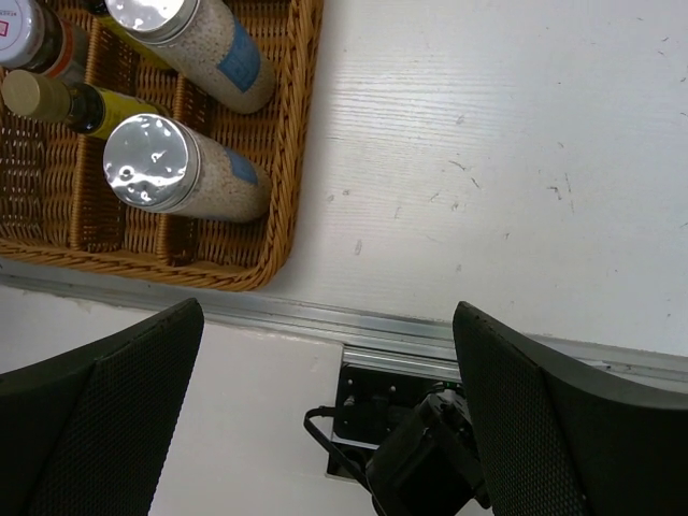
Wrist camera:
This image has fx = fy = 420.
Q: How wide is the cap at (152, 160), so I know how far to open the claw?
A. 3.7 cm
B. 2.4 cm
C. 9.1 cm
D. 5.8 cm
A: D. 5.8 cm
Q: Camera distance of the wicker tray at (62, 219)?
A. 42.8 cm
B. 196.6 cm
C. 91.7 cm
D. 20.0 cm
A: A. 42.8 cm
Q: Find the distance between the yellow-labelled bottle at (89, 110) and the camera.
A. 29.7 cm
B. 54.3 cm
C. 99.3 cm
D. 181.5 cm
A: A. 29.7 cm
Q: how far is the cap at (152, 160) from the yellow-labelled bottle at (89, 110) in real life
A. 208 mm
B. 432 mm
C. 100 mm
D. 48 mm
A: C. 100 mm
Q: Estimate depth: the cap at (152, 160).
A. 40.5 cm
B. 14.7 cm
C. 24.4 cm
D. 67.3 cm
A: C. 24.4 cm
